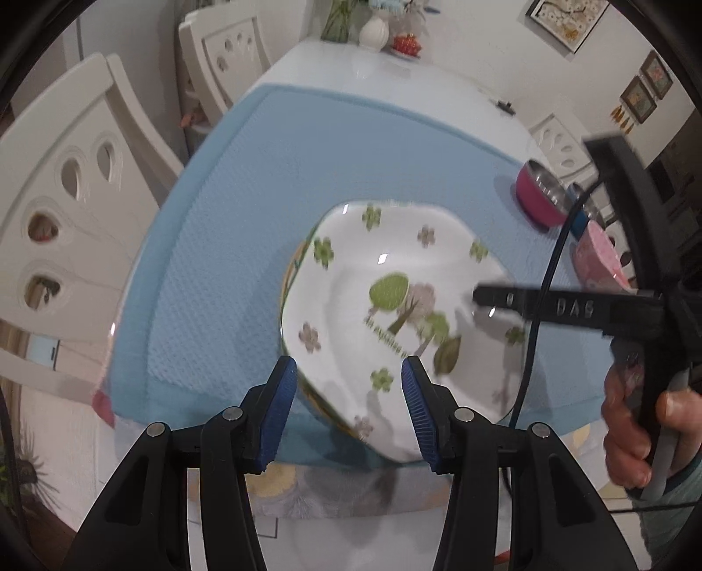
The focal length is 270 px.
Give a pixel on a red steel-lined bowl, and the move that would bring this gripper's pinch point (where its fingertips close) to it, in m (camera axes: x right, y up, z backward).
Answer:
[539,193], offset (0.272, 0.174, -0.162)

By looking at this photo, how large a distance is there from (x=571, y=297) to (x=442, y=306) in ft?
0.378

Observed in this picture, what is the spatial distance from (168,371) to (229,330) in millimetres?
56

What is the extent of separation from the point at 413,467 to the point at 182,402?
0.169 metres

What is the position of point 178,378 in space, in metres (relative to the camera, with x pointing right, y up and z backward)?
(-0.117, -0.059, -0.150)

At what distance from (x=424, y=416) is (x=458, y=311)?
142 millimetres

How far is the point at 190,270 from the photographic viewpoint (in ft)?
0.604

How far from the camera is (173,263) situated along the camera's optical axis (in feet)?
0.596

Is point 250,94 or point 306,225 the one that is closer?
point 306,225

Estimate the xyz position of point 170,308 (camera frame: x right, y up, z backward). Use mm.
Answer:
(-133, -12, -168)

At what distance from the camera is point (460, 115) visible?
1.527 feet

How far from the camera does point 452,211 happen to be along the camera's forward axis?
0.287 meters

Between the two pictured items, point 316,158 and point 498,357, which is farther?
point 316,158

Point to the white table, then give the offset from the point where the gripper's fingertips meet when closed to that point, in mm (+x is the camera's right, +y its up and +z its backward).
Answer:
(373, 74), offset (55, 525, -330)

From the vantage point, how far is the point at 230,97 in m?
0.392

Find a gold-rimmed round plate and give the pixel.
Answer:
(291, 272)

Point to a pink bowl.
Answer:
(597,254)

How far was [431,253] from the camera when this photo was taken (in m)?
0.214

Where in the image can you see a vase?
(373,28)

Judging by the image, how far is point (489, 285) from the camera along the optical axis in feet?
0.560

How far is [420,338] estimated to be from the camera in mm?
198

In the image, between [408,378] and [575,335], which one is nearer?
[408,378]
